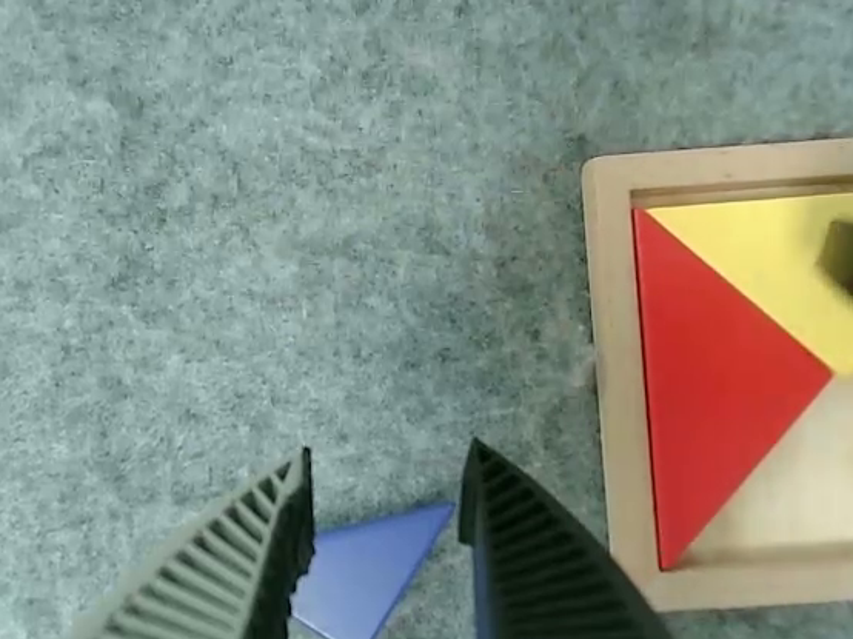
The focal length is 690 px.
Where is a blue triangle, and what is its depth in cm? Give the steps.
Pixel: (364, 578)
Opposite edges: (325, 531), (408, 583)
Span in the image = √((408 - 325)² + (583 - 531)²) = 98 px
Real span ≈ 2.5 cm
Distance = focal length · real span / span in the image = 690 · 2.5 / 98 = 17.6 cm
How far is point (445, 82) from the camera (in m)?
0.18
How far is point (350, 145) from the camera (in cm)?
18.2
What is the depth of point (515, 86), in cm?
17.8
